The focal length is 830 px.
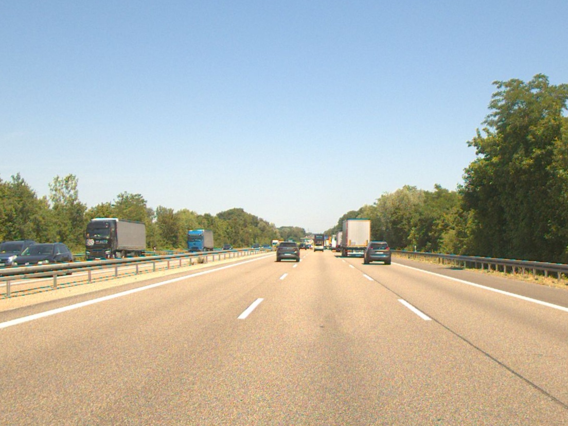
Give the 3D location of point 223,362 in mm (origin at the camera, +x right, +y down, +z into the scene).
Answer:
(-761, 1791, 10444)

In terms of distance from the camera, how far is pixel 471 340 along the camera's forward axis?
507 inches

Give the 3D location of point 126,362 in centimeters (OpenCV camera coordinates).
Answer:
(-196, 179, 1049)

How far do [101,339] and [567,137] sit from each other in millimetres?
32127

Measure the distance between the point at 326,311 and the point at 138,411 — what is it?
11023 millimetres

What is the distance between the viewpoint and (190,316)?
672 inches

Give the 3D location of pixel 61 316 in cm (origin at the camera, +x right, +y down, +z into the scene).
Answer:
(-439, 195, 1673)

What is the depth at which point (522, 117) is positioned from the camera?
162ft

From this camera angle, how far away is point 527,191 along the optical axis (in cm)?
5003

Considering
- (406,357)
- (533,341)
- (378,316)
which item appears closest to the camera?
(406,357)

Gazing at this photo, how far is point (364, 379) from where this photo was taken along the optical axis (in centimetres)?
923

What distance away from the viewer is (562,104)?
48791 millimetres

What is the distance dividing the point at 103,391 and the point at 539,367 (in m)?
5.22

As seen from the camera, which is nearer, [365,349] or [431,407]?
[431,407]

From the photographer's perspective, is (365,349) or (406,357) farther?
(365,349)

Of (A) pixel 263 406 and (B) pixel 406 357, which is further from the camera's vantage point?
(B) pixel 406 357

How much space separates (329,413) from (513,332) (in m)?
7.74

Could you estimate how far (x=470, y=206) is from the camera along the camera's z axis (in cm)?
6328

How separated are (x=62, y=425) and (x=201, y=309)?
11.8 metres

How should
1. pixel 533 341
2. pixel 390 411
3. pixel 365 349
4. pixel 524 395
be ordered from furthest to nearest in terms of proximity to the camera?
1. pixel 533 341
2. pixel 365 349
3. pixel 524 395
4. pixel 390 411

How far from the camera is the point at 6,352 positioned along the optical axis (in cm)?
1133

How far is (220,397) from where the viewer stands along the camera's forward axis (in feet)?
26.6

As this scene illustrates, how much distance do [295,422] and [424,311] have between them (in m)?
11.8
